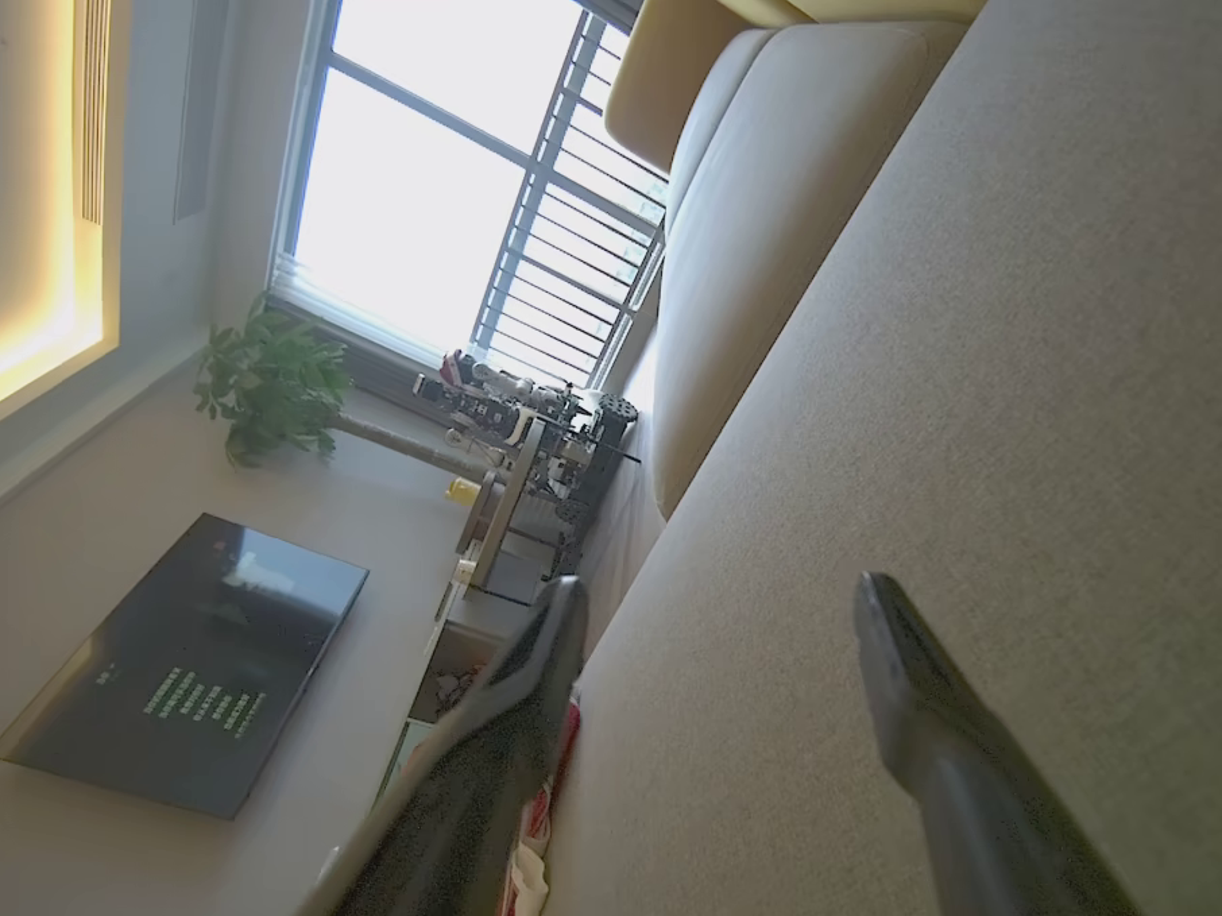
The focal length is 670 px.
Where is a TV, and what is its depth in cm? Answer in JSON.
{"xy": [154, 718], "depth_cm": 213.0}
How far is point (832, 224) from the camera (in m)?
0.61
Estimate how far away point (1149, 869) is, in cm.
12.7
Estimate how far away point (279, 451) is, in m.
3.29
